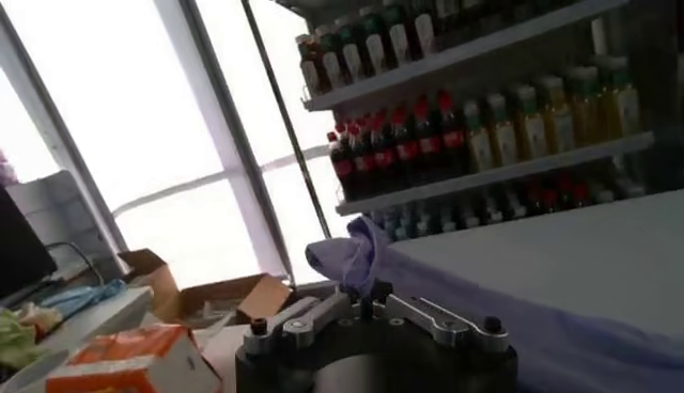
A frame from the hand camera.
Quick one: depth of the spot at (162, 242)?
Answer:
2.33 metres
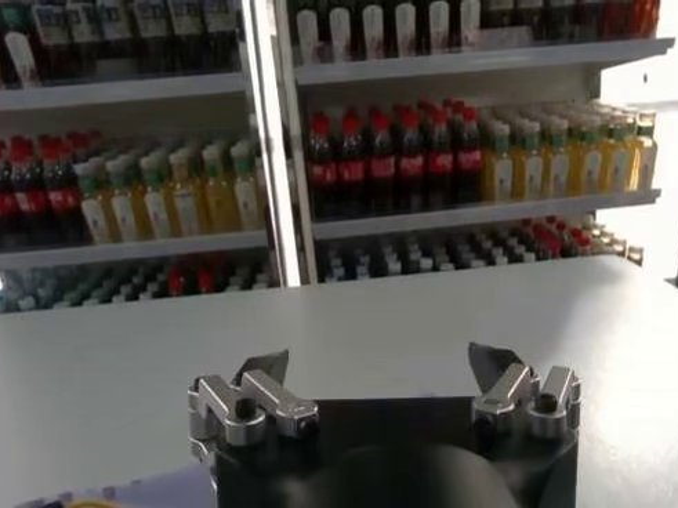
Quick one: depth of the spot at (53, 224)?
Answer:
1.13 metres
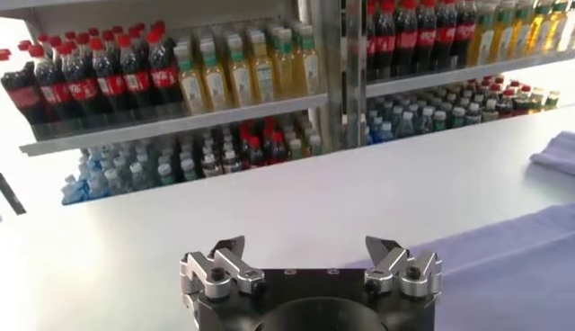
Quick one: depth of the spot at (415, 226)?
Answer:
0.30 metres
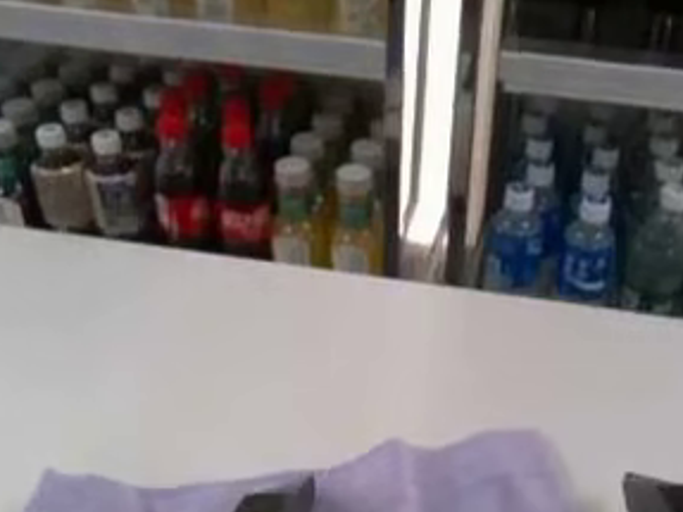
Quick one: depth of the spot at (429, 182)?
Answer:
0.73 metres
